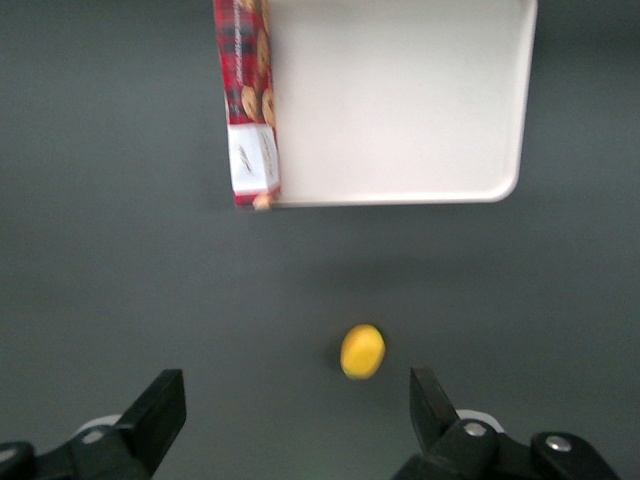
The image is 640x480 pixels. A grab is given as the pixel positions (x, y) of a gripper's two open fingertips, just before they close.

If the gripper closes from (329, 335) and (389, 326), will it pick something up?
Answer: No

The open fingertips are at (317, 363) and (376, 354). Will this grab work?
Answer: No

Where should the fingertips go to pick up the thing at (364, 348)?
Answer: [[333, 354], [390, 344]]

